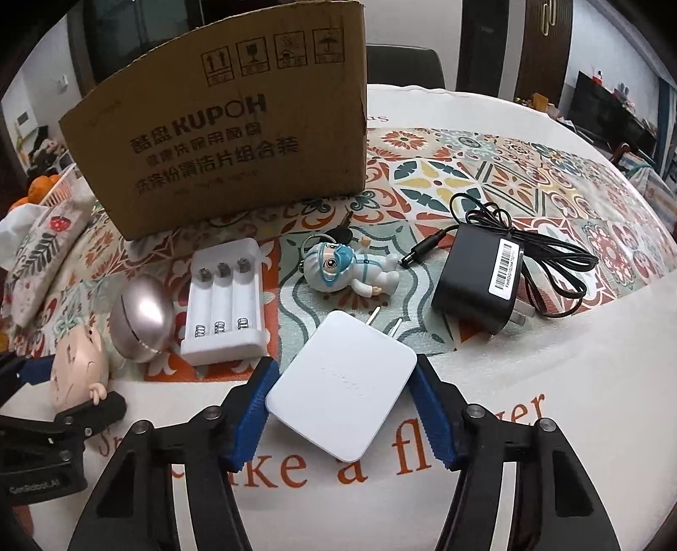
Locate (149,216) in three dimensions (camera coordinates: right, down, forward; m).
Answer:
(-0.161, -0.054, 0.180)

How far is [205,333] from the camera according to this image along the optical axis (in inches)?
4.95

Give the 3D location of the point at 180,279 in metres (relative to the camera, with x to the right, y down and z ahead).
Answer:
(-0.112, 0.001, 0.163)

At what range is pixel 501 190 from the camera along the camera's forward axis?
20.9 centimetres

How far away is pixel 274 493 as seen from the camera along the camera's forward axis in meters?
0.085

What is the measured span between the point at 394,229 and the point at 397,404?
11.4 cm

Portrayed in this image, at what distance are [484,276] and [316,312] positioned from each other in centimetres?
9.0

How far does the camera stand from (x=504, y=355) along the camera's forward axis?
0.117 metres

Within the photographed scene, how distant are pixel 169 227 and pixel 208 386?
0.497 ft

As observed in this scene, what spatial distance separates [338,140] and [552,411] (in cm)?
21.1

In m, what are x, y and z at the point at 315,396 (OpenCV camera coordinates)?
(-0.009, 0.045, 0.091)

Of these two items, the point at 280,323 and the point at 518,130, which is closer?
the point at 280,323

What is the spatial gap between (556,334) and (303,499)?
0.169m

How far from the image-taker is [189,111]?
4.78 inches

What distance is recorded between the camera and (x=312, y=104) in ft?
0.446

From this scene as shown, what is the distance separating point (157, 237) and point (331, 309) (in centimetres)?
17.8

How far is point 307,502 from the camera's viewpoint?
8.2 cm

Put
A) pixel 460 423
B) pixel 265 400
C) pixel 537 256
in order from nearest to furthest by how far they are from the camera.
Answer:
pixel 460 423 < pixel 265 400 < pixel 537 256

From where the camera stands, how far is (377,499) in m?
0.082

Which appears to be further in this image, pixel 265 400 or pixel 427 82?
pixel 427 82

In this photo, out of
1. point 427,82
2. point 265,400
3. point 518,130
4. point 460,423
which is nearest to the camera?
point 460,423

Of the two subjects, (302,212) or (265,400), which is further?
(302,212)

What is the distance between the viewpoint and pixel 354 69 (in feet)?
0.392
